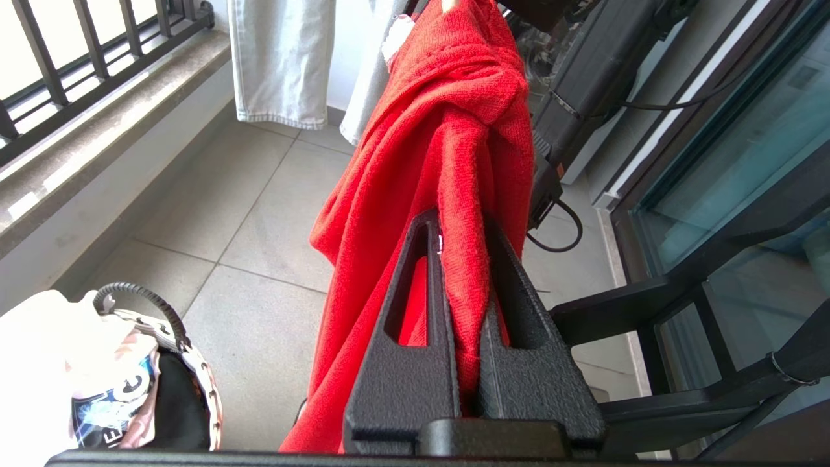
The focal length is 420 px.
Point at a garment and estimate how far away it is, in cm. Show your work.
Location: (281, 30)
Opposite edges: (233, 64), (329, 64)
Size in pixels = 329 - 233 = 96 px
Real size: about 19.5 cm
Distance = focal length * real size / size in pixels = 420 * 19.5 / 96 = 85.3 cm
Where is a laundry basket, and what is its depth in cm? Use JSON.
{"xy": [168, 333], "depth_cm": 61.6}
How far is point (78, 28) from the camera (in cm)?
94.3
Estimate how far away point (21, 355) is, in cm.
53.5
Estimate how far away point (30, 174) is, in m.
0.817
